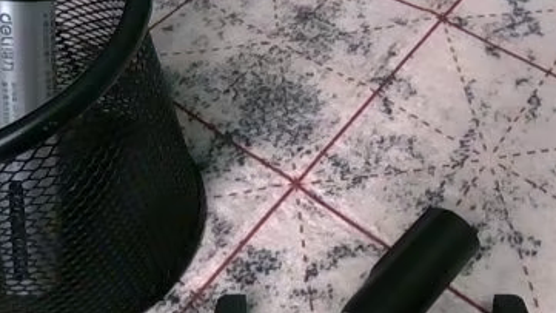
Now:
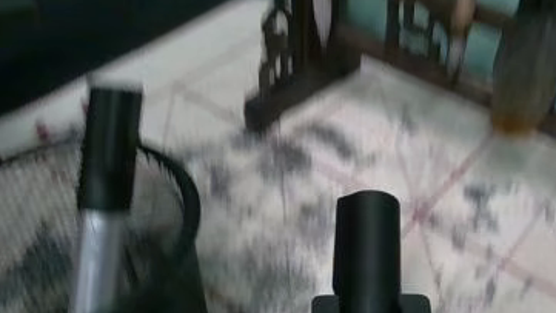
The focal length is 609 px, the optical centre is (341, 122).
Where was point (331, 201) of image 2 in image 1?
[334, 3]
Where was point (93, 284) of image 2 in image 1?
[14, 96]
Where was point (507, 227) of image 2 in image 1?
[552, 28]
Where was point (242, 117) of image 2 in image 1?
out of view
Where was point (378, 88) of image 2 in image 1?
out of view
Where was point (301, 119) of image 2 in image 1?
out of view
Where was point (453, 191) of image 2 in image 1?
out of view
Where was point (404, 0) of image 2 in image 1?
out of view
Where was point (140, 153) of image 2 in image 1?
out of view
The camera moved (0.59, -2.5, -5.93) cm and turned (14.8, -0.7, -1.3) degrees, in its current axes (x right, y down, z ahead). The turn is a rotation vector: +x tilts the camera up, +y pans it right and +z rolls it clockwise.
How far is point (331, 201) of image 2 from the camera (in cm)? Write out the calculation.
Same point in image 1: (334, 3)
Lens distortion: small
Corrected for the turn = (334, 3) rotated by (-14.8, 0.7, 1.3) degrees = (342, 162)
Parallax in y = 162 - 201 = -39 px
Pixels from centre = 162 - 122 = 40 px
Depth = (focal length * move down - pixels from centre * move ahead) / parallax = (609 * (-2.5) - 40 * (-5.93)) / (-39) = (-1522.5 - (-237.2)) / (-39) = -1285.3 / (-39) = 33.0 cm
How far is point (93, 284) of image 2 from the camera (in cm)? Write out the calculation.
Same point in image 1: (14, 96)
Lens distortion: small
Corrected for the turn = (14, 96) rotated by (-14.8, 0.7, 1.3) degrees = (16, 247)
Parallax in x = 16 - 93 = -77 px
Pixels from centre = 16 - 341 = -325 px
Depth = (focal length * move right - pixels from centre * move ahead) / parallax = (609 * 0.59 - (-325) * (-5.93)) / (-77) = (359.31 - 1927.25) / (-77) = -1567.94 / (-77) = 20.4 cm
